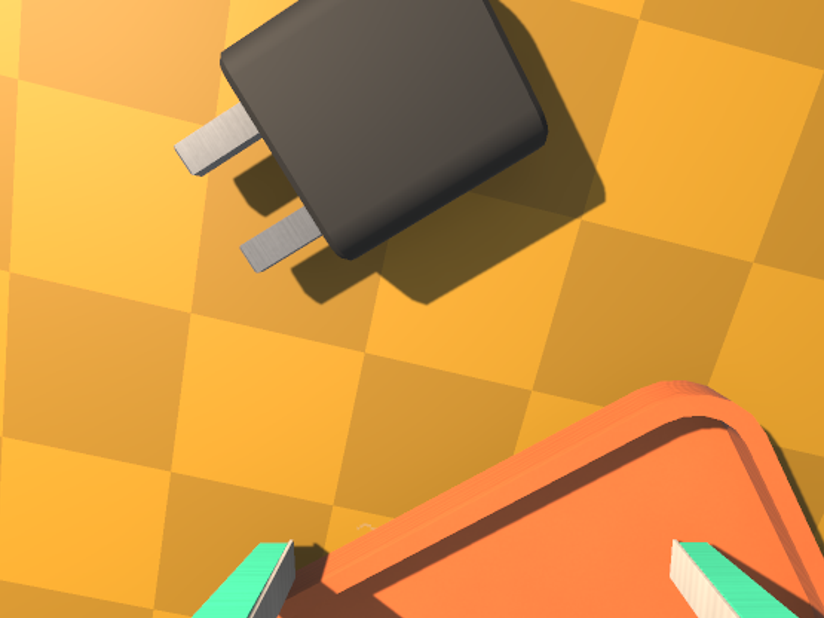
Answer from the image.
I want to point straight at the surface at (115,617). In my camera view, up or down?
down

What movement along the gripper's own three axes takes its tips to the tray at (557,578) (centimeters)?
right: 2.0, down: 0.8, forward: 0.3

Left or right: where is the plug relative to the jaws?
left

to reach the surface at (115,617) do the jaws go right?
no

